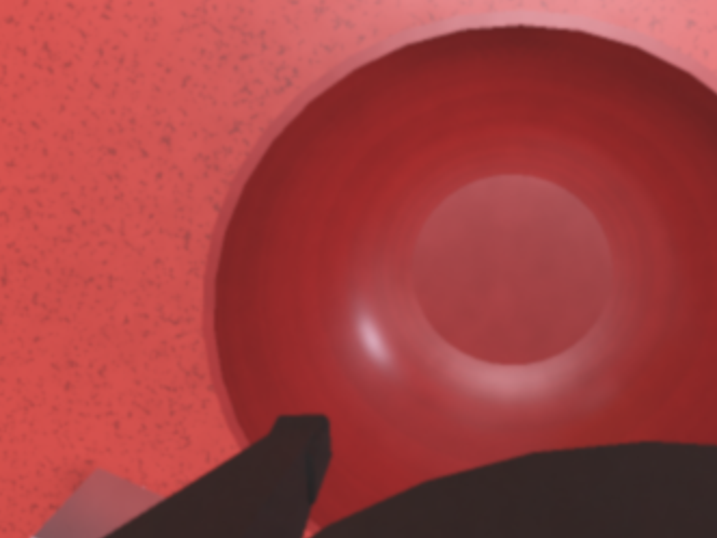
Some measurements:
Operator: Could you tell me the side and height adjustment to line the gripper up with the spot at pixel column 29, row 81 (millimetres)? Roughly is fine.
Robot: Left 149 mm, up 56 mm.
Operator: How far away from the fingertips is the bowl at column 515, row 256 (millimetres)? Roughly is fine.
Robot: 106 mm.
